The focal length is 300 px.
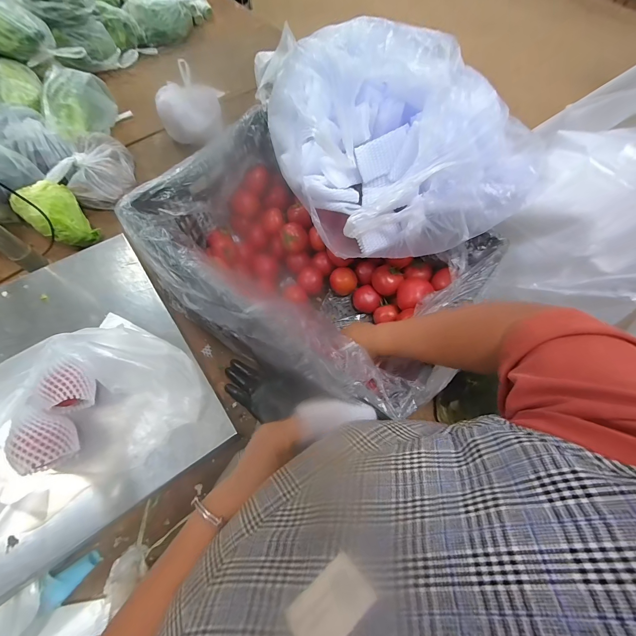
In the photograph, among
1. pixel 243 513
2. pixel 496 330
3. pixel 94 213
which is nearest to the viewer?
pixel 243 513

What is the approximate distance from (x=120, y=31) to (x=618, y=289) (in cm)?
181.4

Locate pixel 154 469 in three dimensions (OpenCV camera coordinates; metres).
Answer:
(-0.248, 0.231, 0.460)

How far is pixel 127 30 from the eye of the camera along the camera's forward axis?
46.64 inches

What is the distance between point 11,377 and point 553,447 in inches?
22.82

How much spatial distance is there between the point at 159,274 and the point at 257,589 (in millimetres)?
503

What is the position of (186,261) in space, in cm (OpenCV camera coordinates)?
(-22.4, -9.6, 51.3)

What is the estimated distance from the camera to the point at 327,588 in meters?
0.189

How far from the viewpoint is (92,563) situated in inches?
19.52

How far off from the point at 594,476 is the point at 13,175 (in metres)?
1.125

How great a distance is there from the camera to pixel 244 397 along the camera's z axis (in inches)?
24.40

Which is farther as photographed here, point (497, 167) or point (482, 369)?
point (497, 167)

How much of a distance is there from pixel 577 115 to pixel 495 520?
0.766 metres

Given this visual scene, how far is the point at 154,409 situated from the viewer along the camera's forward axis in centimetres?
49.2

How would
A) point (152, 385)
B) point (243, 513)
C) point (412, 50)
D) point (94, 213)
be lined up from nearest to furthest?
point (243, 513) → point (152, 385) → point (412, 50) → point (94, 213)

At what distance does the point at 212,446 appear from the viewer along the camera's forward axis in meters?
0.474

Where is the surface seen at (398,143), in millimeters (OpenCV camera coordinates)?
(148, -324, 560)

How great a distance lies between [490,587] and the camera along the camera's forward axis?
0.159m

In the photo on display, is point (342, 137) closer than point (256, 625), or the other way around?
point (256, 625)

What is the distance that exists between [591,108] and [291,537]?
83.6cm

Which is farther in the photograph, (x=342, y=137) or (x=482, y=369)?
(x=342, y=137)

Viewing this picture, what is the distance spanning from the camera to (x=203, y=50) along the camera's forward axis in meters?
1.243

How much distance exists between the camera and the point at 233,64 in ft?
3.827
